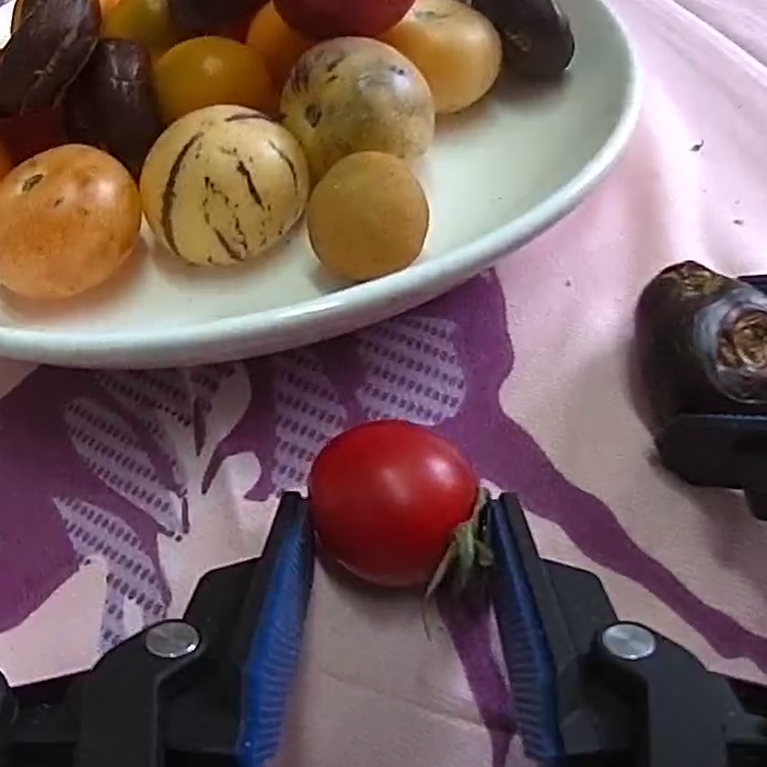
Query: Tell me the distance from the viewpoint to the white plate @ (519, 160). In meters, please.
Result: I'd estimate 0.184 m.
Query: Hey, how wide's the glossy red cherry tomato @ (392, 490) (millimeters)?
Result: My estimate is 27 mm.
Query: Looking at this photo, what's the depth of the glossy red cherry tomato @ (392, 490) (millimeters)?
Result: Maybe 106 mm.
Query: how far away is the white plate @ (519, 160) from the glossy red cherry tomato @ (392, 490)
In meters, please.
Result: Best guess: 0.115 m.
